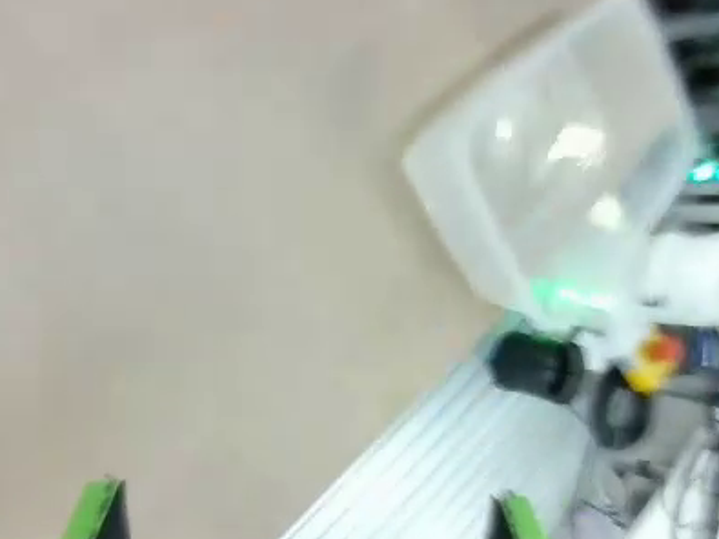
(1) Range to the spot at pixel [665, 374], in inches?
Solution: The camera is separated from the spot at pixel [665, 374] by 37 in.
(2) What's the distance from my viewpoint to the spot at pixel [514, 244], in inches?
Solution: The spot at pixel [514, 244] is at a depth of 26 in.
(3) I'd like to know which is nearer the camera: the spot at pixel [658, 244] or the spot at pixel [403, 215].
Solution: Between the spot at pixel [403, 215] and the spot at pixel [658, 244], the nearer to the camera turns out to be the spot at pixel [403, 215].
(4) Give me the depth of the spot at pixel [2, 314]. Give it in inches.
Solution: The range from the camera to the spot at pixel [2, 314] is 16 in.
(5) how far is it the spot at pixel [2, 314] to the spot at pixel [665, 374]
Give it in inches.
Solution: A string stretched from the spot at pixel [2, 314] to the spot at pixel [665, 374] would measure 35 in.
